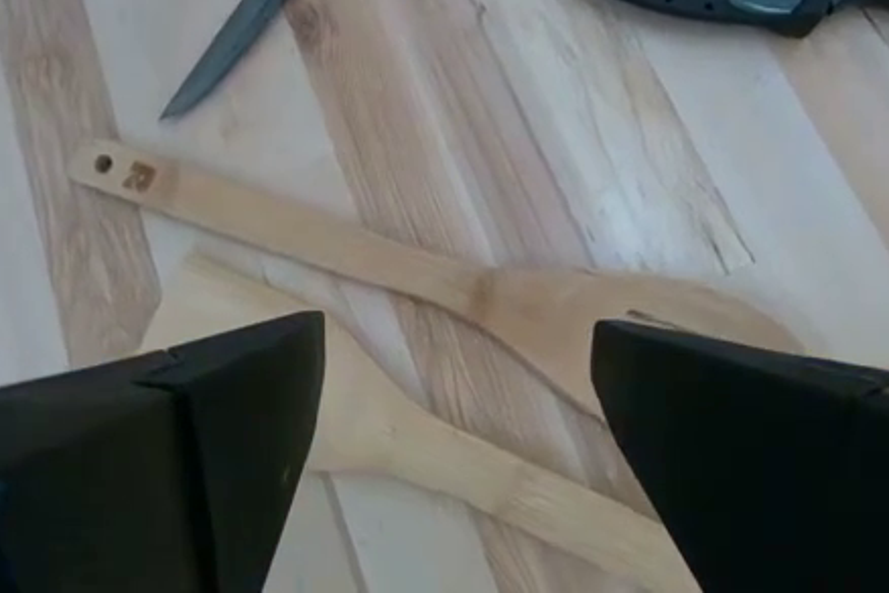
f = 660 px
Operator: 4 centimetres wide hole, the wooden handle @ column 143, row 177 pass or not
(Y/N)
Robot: Y.
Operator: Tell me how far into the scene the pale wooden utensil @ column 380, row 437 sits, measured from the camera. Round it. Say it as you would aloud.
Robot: Twenty-five centimetres.
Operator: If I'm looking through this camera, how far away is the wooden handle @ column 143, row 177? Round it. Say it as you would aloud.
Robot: Twenty-eight centimetres.
